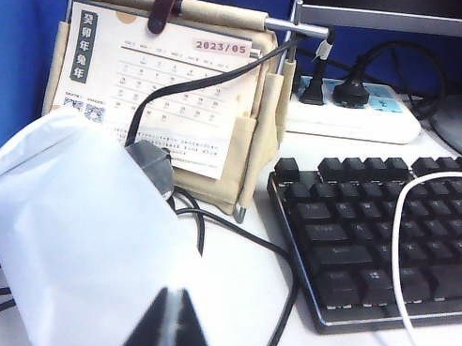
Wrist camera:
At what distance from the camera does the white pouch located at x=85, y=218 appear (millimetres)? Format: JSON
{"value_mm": 249}

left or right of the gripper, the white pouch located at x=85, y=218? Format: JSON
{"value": "left"}

